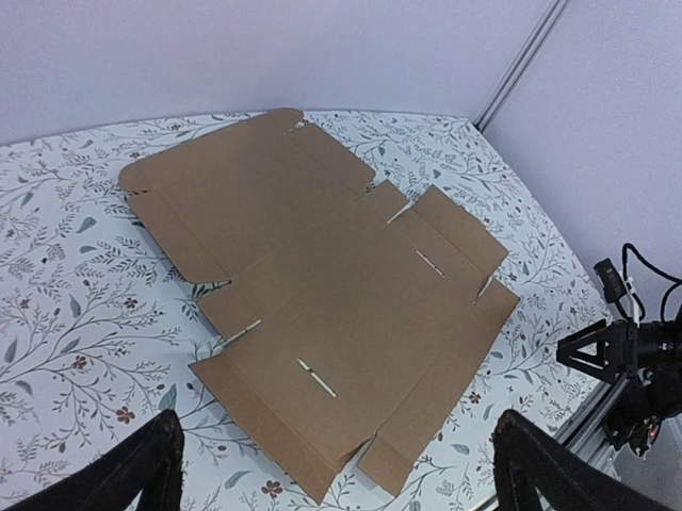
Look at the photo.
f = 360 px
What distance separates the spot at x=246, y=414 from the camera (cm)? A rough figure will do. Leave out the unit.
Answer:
31
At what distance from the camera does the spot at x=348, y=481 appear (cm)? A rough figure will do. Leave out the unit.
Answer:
33
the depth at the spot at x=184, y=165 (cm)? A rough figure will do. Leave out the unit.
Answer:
50
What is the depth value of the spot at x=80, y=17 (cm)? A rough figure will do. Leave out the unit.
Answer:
34
